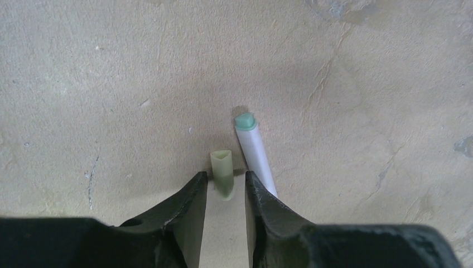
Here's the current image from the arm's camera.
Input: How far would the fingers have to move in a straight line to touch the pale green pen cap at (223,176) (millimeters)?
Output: 3 mm
